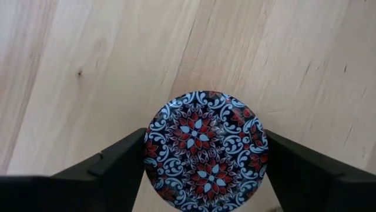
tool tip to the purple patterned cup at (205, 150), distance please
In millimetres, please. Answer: 18 mm
